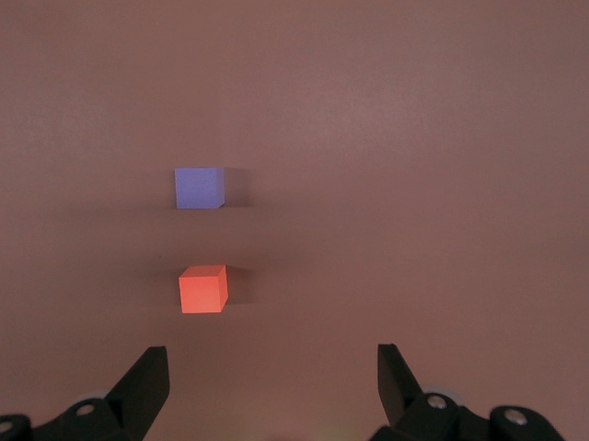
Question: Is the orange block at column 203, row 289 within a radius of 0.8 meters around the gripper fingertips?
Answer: yes

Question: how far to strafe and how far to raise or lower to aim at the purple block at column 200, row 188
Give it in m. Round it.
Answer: 0.13 meters to the left, then 0.07 meters up

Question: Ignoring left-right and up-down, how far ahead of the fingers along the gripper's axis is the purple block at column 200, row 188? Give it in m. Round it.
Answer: 0.36 meters

